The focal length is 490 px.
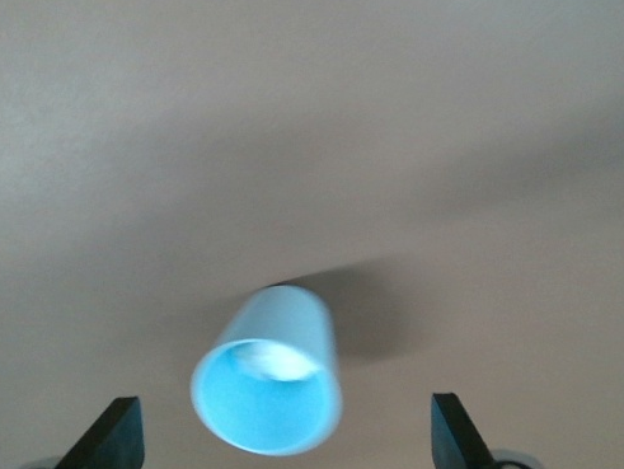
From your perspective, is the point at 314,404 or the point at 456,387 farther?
the point at 456,387

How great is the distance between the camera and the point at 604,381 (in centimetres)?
33.5

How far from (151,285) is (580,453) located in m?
0.33

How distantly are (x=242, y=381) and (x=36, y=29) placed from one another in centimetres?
24.2

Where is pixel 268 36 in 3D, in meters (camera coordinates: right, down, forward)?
(-0.024, -0.112, 0.276)

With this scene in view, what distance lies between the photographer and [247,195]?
0.31 meters

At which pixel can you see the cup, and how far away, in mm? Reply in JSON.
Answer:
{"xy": [268, 374], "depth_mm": 309}

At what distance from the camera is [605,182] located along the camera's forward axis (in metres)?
0.28

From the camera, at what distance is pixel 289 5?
10.57 inches

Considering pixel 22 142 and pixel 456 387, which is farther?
pixel 456 387

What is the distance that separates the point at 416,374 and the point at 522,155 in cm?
16.7

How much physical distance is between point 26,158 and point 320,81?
0.646 ft

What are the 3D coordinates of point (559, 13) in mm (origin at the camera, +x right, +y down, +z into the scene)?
(132, -118, 255)

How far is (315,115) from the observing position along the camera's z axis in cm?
28.9

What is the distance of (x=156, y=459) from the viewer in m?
0.40

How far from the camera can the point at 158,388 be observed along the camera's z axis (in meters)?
0.38

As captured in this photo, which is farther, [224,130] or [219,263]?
[219,263]

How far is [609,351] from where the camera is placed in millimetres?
326
